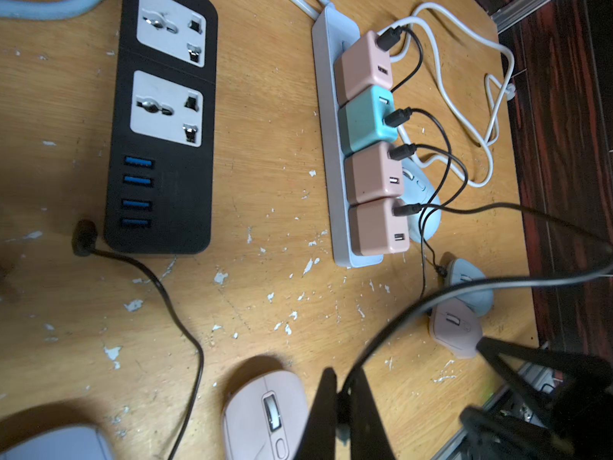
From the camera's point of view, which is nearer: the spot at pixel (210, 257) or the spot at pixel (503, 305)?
spot at pixel (210, 257)
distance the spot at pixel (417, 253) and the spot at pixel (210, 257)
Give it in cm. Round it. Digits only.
24
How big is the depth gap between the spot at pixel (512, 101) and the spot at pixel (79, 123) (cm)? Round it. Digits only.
40
